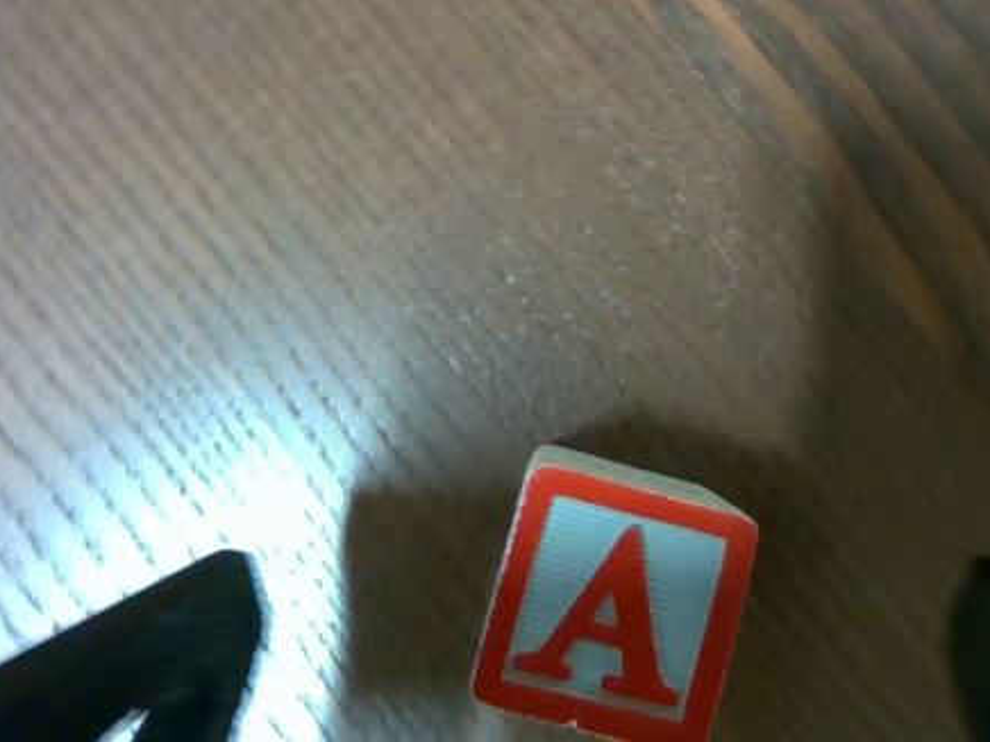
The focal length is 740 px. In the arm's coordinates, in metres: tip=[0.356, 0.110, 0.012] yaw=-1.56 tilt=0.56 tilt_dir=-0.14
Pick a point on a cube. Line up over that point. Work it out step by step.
Cube: at (607, 643)
Spot straight below the gripper: (593, 595)
Offset right in the picture ~ 0.001 m
Offset up in the picture ~ -0.005 m
Picture right, in the arm's axes = (cos(yaw), sin(yaw)) = (cos(-1.56), sin(-1.56)) = (0.011, -1.000)
Picture up, in the arm's axes = (-sin(yaw), cos(yaw)) = (1.000, 0.011)
Move = offset right * picture right + offset up * picture up = 0.001 * (0.011, -1.000) + (-0.005) * (1.000, 0.011) = (-0.005, -0.001) m
New position = tip + move = (0.356, 0.110) + (-0.005, -0.001) = (0.351, 0.109) m
Distance to move = sqrt((-0.005)**2 + (-0.001)**2) = 0.005 m
Lined up before the move (within 0.02 m)? 0.005 < 0.02, so yes
